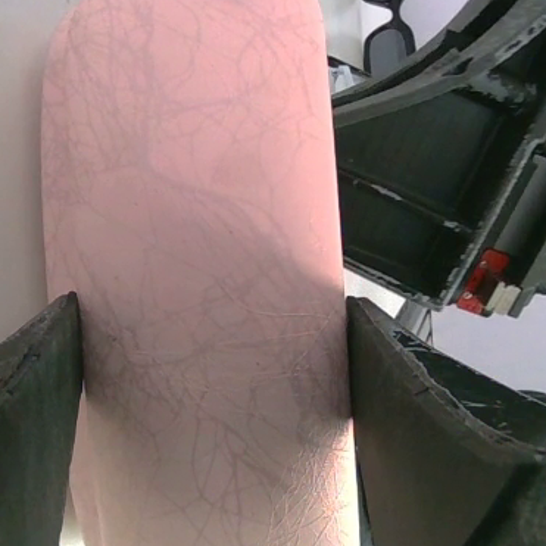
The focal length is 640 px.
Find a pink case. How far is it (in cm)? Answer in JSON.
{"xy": [186, 102], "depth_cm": 13.2}
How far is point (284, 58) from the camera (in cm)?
13.4
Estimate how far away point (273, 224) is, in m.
0.130
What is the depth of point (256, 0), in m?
0.135
